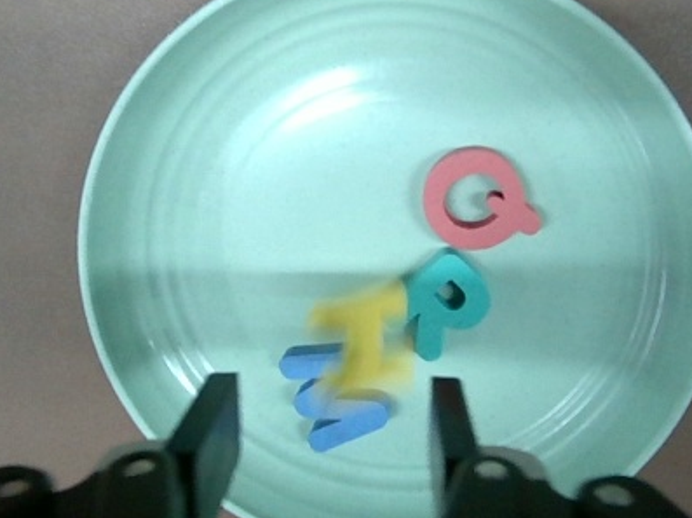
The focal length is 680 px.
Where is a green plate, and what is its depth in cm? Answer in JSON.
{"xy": [178, 222], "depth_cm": 23.0}
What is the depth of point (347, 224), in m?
0.230
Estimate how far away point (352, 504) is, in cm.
24.0
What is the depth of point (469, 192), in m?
0.223
